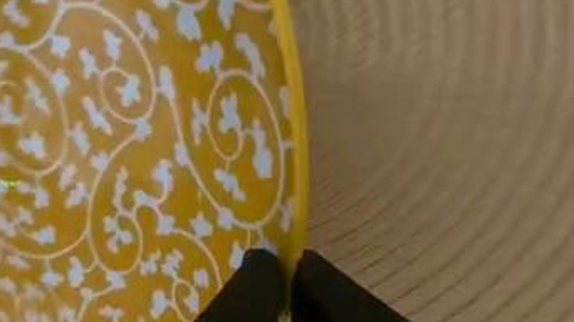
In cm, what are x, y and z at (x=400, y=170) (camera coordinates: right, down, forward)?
(3.1, 0.3, 15.3)

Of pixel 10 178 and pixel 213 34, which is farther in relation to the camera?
pixel 10 178

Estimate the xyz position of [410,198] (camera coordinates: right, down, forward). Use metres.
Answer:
(0.033, 0.010, 0.152)

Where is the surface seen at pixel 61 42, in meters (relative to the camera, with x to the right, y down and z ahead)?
(-0.058, -0.030, 0.134)

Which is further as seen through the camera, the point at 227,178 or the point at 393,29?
the point at 393,29

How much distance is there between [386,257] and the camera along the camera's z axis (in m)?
0.15

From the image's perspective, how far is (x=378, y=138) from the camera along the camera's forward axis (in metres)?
0.15

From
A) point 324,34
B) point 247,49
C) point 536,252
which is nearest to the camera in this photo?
point 247,49

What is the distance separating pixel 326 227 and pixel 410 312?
1.26 inches

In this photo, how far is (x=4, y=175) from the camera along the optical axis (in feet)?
0.49

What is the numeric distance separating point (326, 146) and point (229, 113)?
0.05 m

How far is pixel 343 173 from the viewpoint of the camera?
0.16 metres

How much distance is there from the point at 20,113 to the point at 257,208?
3.07 inches

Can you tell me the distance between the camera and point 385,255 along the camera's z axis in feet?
0.50

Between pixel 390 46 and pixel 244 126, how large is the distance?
0.07 m

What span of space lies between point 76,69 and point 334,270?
8.5 cm

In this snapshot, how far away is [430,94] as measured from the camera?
0.15 meters

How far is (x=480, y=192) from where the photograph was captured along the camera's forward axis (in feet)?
0.48

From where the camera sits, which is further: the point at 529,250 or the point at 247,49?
the point at 529,250

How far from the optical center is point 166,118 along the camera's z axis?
0.12 metres

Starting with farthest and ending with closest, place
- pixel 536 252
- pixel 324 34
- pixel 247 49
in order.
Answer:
pixel 324 34 > pixel 536 252 > pixel 247 49

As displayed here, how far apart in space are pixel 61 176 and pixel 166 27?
0.179 ft

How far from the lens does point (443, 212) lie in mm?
150
